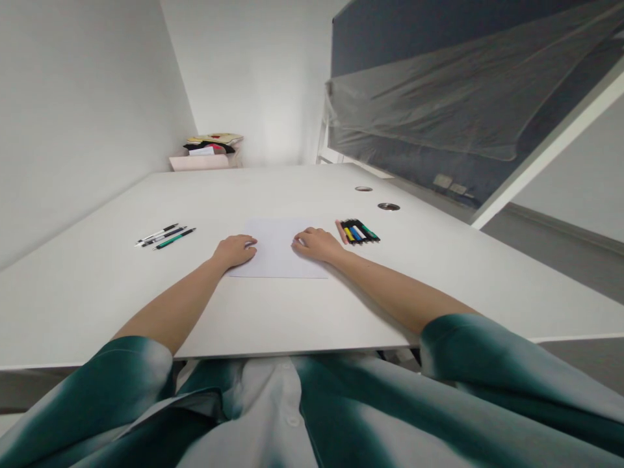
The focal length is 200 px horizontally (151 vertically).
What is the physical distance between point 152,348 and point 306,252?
0.343 m

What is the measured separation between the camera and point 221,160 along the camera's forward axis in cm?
137.8

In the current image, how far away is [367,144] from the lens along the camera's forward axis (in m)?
1.310

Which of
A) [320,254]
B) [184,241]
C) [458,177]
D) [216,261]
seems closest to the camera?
[216,261]

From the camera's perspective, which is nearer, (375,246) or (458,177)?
(375,246)

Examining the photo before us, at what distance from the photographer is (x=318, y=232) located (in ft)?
1.696

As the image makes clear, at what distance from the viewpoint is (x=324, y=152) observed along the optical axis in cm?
195.1

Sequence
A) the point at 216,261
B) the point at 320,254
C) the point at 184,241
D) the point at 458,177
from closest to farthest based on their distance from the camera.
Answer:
the point at 216,261
the point at 320,254
the point at 184,241
the point at 458,177

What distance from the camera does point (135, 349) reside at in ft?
0.643

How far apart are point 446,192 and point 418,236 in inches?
17.37

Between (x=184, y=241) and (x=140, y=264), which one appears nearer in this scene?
(x=140, y=264)

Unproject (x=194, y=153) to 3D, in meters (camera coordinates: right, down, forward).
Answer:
(-0.981, -0.907, 1.532)

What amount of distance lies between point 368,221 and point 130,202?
0.888 meters

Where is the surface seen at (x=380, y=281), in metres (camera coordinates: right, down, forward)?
(0.111, 0.109, 0.384)

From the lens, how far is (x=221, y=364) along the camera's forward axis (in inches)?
12.32

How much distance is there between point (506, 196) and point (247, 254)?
713mm

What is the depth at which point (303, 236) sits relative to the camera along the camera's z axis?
20.26 inches

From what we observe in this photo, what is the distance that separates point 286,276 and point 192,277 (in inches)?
7.33

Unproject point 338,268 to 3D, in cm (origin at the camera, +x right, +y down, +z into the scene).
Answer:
(4.8, 9.1, 42.5)

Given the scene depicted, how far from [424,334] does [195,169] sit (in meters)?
1.666

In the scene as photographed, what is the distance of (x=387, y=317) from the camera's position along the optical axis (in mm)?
357

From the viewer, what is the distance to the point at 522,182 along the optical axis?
2.102 ft
